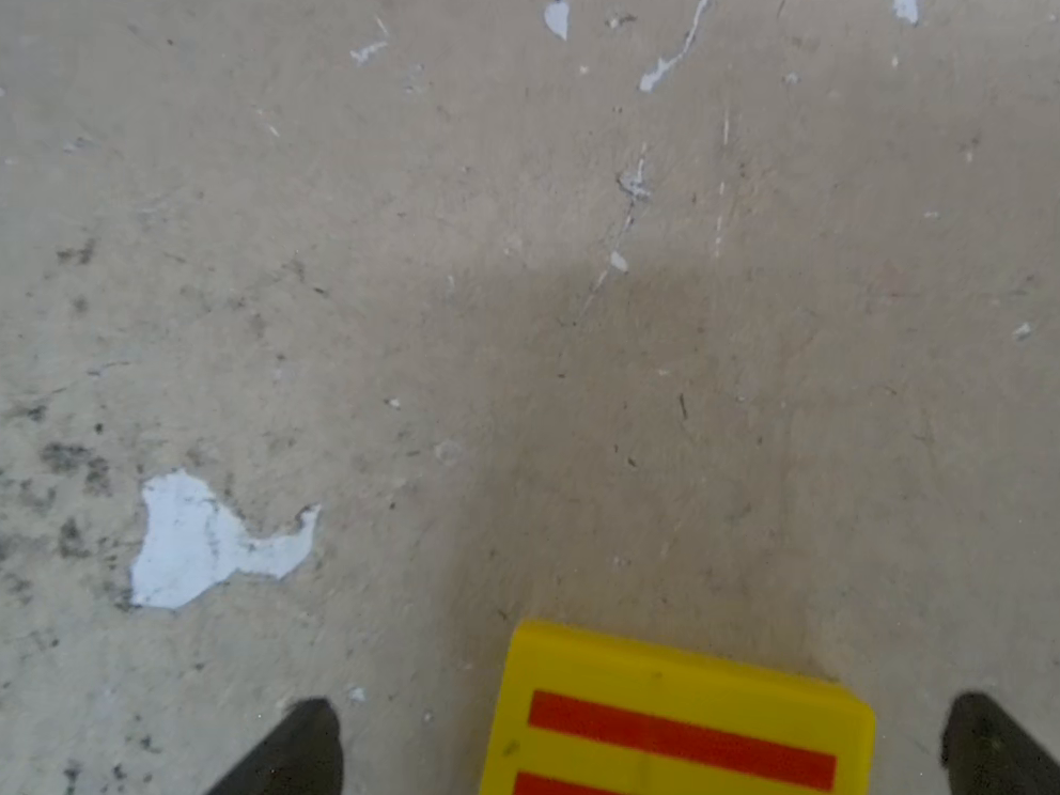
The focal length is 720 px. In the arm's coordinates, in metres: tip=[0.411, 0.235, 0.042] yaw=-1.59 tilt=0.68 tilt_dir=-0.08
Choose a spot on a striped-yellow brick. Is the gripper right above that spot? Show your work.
Striped-yellow brick: at (675, 772)
Spot straight below the gripper: (626, 707)
Error right in the image ≈ 0.007 m
Error up in the image ≈ -0.009 m
Image right, in the arm's axes = (cos(yaw), sin(yaw)) = (cos(-1.59), sin(-1.59)) = (-0.019, -1.000)
Image up, in the arm's axes = (-sin(yaw), cos(yaw)) = (1.000, -0.019)
Move = error right * image right + error up * image up = 0.007 * (-0.019, -1.000) + (-0.009) * (1.000, -0.019) = (-0.009, -0.007) m
Goal = tip + move = (0.411, 0.235) + (-0.009, -0.007) = (0.402, 0.228) m
Distance to move = sqrt((-0.009)^2 + (-0.007)^2) = 0.011 m
Lined up (within 0.02 m)? 0.011 < 0.02, so yes
